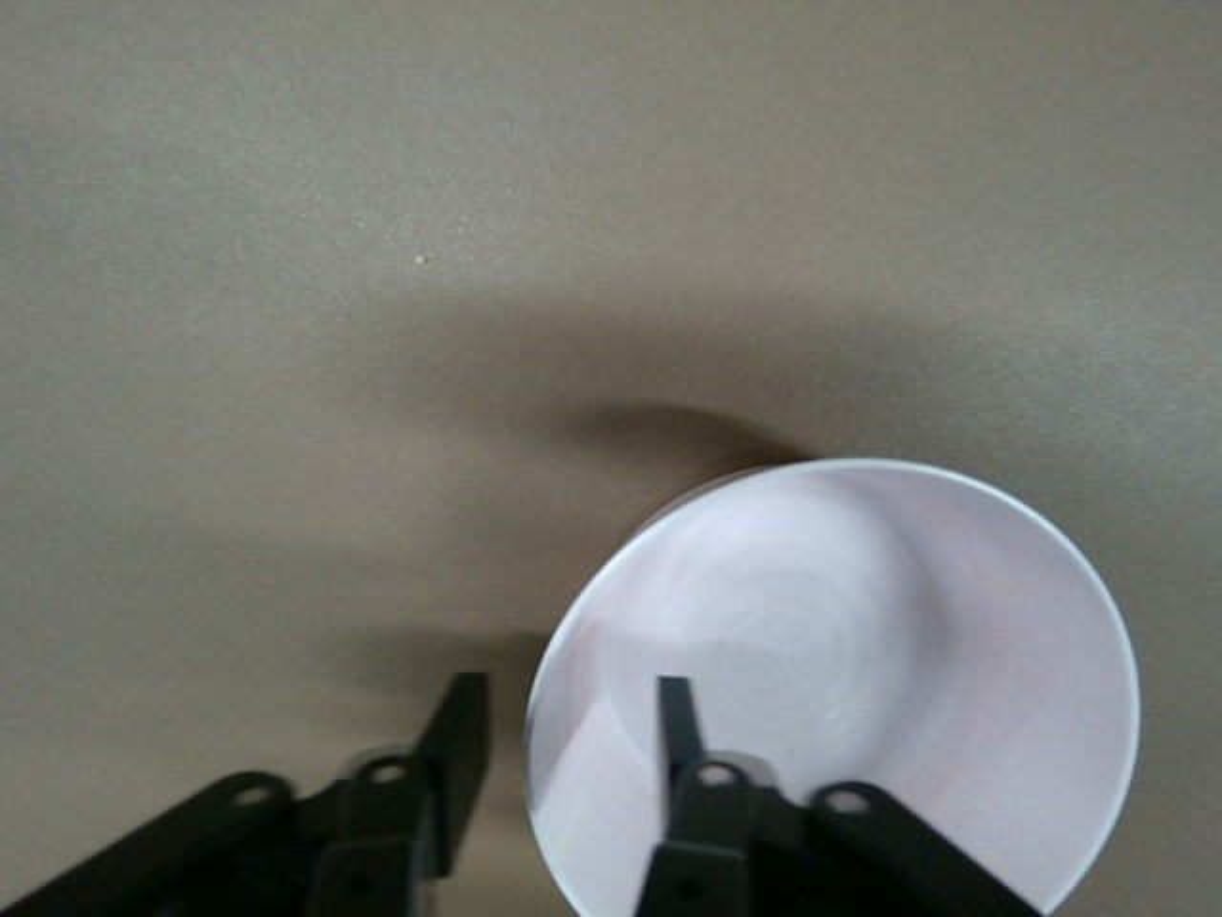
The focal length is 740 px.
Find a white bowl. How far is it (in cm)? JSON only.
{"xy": [881, 621], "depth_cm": 18.3}
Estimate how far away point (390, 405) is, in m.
0.17
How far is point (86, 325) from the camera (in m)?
0.17
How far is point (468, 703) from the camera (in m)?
0.15
